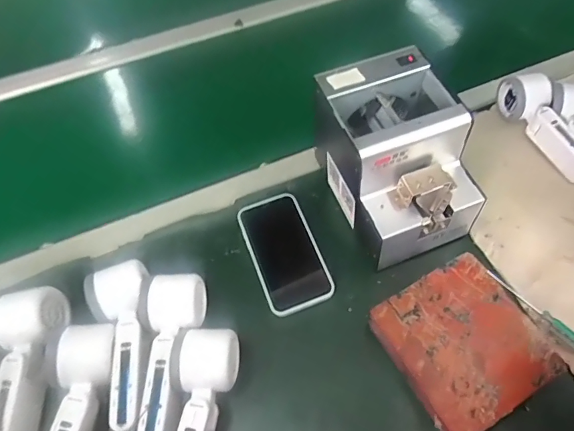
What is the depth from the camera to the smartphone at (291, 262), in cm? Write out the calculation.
Opposite edges: (264, 199), (306, 308)
Real span across the line of sight ≈ 13.5 cm
Apparent span = √((306 - 264)² + (308 - 199)²) = 117 px
Focal length ≈ 440 px
Distance from the camera = focal length · real span / apparent span = 440 · 13.5 / 117 = 50.8 cm
